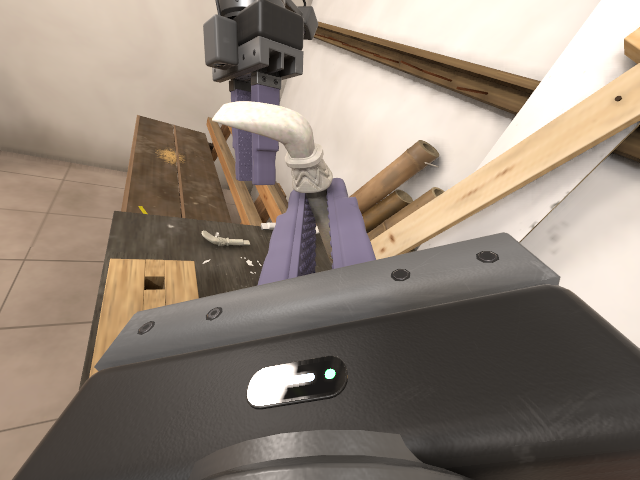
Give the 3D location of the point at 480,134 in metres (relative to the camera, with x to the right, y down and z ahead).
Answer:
(0.407, -0.268, 0.697)

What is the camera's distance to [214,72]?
12.05 inches

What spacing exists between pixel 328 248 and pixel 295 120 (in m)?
0.098

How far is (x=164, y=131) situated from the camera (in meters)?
1.173

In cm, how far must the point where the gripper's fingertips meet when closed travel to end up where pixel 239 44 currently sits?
18.7

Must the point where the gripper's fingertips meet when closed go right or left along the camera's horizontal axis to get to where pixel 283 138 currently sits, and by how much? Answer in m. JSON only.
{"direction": "left", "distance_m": 0.018}

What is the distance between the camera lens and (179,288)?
288 mm

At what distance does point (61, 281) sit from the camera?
39.47 inches

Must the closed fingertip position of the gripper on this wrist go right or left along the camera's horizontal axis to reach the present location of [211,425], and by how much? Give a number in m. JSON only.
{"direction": "left", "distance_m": 0.019}

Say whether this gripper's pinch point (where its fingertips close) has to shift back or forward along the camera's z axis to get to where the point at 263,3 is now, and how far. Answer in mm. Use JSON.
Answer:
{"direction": "forward", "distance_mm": 40}

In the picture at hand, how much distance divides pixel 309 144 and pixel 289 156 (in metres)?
0.015

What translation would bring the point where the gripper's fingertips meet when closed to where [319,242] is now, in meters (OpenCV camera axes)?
(-0.002, 0.032, 0.396)

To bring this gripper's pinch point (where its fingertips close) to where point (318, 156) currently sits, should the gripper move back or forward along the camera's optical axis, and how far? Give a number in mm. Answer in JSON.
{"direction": "back", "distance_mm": 44}

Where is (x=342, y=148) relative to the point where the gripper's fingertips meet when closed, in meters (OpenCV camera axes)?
(0.096, -0.365, 0.994)

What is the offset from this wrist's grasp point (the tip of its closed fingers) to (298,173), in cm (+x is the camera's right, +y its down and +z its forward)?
(-1.2, -0.9, -3.6)

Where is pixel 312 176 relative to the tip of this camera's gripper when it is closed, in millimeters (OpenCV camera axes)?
(-4, -7, -37)

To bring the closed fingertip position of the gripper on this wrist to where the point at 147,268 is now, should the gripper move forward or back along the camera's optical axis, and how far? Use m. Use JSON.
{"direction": "forward", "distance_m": 0.107}

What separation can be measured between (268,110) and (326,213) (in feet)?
0.224

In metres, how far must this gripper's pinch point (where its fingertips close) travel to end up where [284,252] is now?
0.080

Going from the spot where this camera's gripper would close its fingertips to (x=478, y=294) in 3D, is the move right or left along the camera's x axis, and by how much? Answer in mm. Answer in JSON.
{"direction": "right", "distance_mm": 33}
